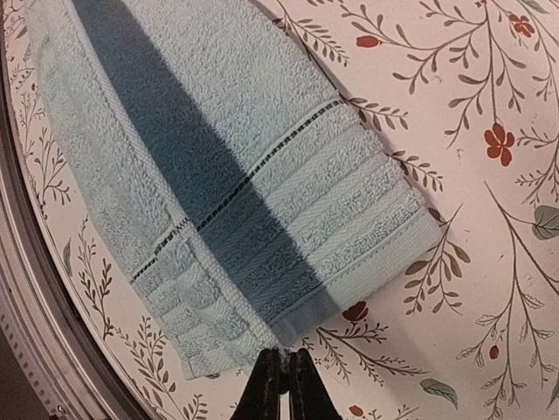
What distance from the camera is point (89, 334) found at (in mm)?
193

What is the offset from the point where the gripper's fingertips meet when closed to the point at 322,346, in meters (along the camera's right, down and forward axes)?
(0.019, 0.014, 0.038)

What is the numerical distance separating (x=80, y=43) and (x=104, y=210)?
11.8 cm

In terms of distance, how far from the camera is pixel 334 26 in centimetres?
12.7

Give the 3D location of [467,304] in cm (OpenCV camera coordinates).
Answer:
(8.7, 4.5, 11.6)

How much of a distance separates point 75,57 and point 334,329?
0.229 metres

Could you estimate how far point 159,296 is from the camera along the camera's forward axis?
14.9 cm

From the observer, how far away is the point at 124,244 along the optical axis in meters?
0.154

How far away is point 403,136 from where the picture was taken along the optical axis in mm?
122

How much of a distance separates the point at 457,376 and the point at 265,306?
0.105 m

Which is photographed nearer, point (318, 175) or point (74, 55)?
point (318, 175)

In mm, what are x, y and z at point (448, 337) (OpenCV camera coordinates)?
(80, 62, 118)

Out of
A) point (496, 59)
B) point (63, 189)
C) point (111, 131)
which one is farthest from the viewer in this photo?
point (63, 189)

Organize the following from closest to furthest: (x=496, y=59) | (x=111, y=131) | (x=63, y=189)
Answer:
(x=496, y=59)
(x=111, y=131)
(x=63, y=189)

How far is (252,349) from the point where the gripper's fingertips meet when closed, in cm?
3.8

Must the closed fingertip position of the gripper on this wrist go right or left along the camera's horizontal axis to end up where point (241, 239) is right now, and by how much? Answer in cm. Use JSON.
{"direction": "left", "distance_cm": 1.9}

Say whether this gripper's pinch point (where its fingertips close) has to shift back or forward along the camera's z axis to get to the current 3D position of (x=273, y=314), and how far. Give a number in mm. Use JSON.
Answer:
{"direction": "forward", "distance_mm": 40}

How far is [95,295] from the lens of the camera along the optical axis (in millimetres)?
164

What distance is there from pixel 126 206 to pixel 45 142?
0.113 meters

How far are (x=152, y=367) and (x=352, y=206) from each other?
0.497ft

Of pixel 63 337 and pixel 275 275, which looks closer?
pixel 275 275

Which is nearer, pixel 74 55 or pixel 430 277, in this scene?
pixel 430 277

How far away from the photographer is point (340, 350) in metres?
0.130

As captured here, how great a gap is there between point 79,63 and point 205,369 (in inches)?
8.09

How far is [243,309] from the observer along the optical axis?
0.393 feet

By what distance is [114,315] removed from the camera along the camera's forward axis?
0.161 metres

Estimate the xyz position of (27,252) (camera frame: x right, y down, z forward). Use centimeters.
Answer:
(-21.5, 3.7, 18.7)
